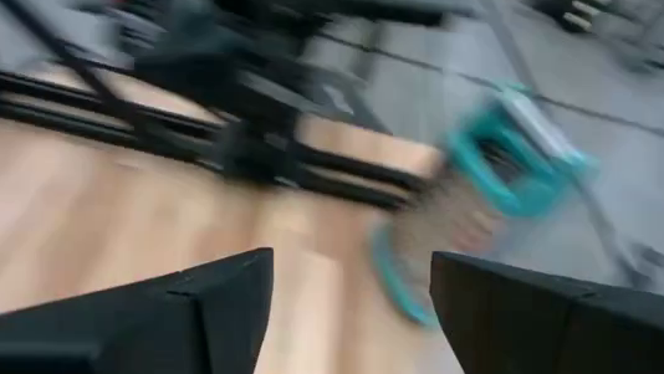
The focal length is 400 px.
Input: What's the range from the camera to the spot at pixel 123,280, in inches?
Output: 16.6 in or so.
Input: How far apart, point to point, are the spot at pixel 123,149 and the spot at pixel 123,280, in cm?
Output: 20.8 cm or so.
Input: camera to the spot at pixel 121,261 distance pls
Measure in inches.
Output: Looks like 17.1 in.
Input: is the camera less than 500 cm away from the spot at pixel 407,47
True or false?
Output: True
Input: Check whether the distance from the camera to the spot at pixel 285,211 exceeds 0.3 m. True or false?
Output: True
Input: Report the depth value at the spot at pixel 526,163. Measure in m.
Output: I'd say 0.369 m.
